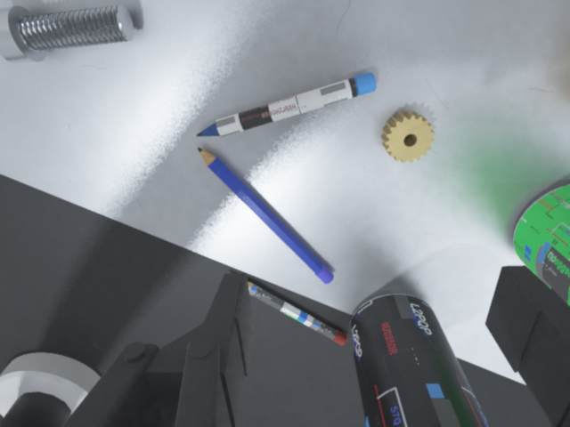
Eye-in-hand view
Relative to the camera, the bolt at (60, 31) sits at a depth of 6.6in.
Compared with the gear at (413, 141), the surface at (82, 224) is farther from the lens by 1.6in.
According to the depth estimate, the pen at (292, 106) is 7.6in from the camera.
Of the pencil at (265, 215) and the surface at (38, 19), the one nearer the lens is the surface at (38, 19).
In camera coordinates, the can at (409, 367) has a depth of 8.1in.
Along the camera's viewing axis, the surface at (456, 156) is 8.4in out.
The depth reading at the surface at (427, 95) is 7.8in.
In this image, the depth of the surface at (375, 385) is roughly 8.3in.
